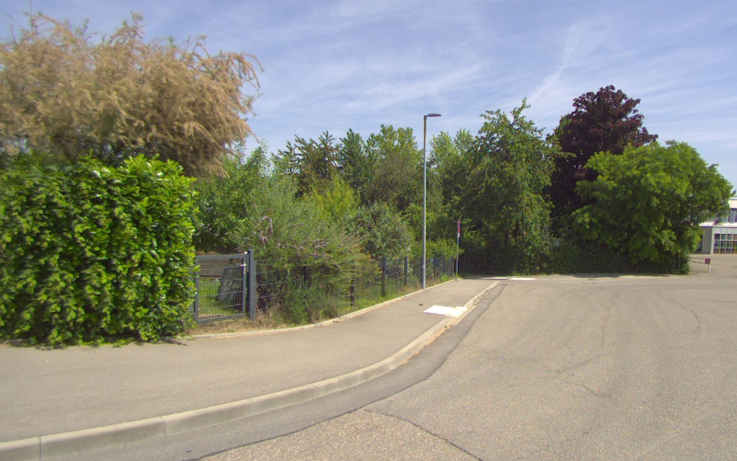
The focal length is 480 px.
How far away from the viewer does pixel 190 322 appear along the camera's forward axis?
658 centimetres

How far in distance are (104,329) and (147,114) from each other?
110 inches

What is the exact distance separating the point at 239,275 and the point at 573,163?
42058 mm

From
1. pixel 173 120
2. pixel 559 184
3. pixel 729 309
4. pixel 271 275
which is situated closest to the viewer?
pixel 173 120

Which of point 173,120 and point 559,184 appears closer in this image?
point 173,120

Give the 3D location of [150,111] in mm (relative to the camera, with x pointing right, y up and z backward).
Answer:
(-2846, 1496, -6584)

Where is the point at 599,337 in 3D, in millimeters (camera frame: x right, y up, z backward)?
(4100, -1813, -8114)

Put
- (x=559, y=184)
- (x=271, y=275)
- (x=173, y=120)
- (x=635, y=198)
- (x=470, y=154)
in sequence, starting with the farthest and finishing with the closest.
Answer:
(x=559, y=184) → (x=470, y=154) → (x=635, y=198) → (x=271, y=275) → (x=173, y=120)

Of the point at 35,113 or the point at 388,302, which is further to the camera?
the point at 388,302

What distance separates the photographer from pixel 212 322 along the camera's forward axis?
7.47 meters

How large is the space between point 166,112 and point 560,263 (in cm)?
3114

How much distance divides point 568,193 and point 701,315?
35.9 metres

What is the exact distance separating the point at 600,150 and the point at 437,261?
1684 cm

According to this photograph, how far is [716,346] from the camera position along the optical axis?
731 cm

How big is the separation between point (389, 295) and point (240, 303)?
5912 millimetres

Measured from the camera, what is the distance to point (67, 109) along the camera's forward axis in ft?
20.6

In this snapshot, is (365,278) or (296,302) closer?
(296,302)

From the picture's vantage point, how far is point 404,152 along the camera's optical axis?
61.0 m

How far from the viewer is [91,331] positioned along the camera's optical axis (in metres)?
6.23

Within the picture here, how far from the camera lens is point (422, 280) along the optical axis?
1721cm

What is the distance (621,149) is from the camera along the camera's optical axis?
1330 inches

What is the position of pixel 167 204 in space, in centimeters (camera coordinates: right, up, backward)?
(-272, 33, -674)

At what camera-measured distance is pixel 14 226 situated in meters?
5.80
